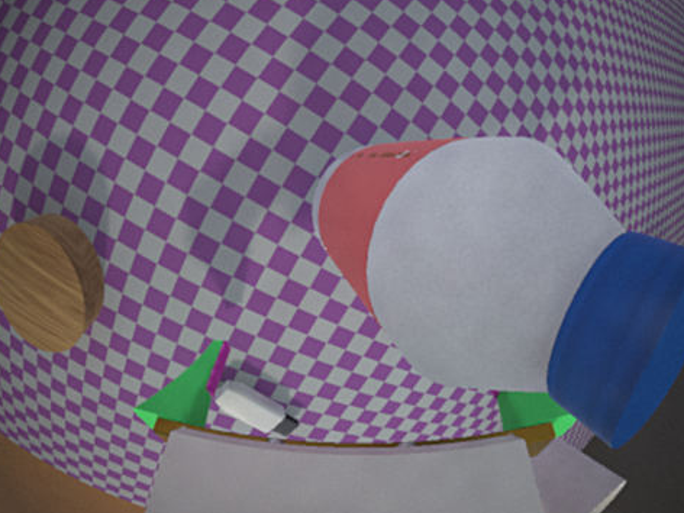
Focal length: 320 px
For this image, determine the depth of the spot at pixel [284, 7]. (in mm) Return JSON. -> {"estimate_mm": 103}
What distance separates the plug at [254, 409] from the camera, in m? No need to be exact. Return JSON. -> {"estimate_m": 0.14}
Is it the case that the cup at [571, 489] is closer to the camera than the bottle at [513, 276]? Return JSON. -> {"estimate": false}
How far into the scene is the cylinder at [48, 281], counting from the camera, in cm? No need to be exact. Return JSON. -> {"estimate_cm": 9}
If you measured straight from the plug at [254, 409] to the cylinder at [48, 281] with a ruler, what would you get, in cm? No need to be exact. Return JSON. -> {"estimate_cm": 11}
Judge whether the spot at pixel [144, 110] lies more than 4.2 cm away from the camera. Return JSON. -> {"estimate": true}
